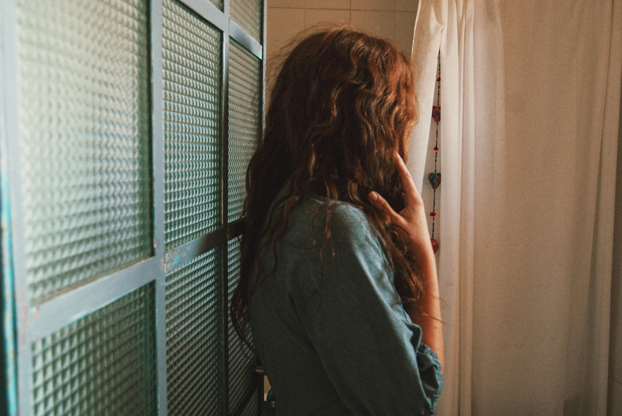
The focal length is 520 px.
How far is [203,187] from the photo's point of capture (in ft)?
2.89

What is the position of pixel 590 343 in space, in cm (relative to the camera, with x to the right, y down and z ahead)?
(108, 52, 202)

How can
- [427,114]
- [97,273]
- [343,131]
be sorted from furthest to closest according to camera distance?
1. [427,114]
2. [343,131]
3. [97,273]

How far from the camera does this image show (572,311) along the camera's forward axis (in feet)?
6.66

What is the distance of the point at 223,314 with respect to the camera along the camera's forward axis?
3.31ft

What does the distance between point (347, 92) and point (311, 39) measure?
0.13 meters

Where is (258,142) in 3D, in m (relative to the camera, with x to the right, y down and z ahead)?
(-0.12, -0.15, 1.23)

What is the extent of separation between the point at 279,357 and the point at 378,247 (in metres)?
0.24

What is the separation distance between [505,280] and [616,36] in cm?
97

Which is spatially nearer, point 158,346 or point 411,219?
point 158,346

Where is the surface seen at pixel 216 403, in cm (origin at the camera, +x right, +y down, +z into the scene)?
(-18, 36, 98)

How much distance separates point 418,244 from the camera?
967 millimetres

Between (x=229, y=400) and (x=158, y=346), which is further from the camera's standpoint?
(x=229, y=400)

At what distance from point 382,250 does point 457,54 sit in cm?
133

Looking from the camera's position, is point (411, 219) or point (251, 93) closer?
point (411, 219)

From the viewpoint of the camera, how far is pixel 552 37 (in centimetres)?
195

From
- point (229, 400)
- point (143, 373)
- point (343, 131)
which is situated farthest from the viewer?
point (229, 400)

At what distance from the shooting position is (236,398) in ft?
3.64

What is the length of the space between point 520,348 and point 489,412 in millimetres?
291

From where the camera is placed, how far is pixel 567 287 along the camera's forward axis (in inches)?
78.7

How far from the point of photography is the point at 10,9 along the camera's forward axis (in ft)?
1.27

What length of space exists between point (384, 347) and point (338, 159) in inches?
12.1

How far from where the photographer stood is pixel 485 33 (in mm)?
1950
